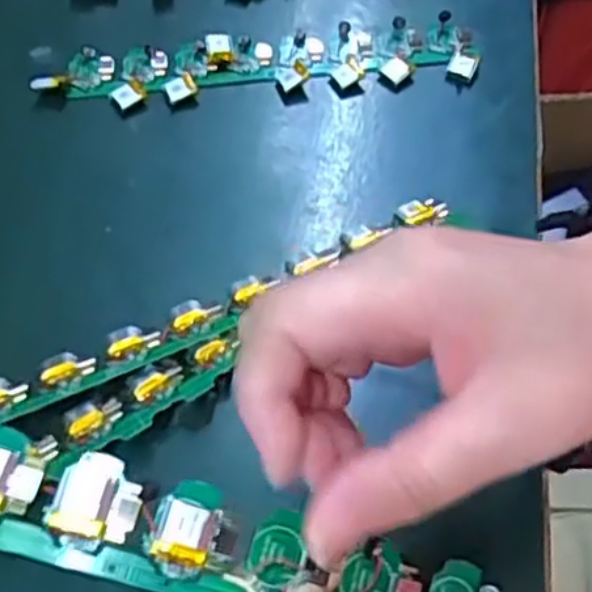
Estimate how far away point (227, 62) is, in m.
0.446
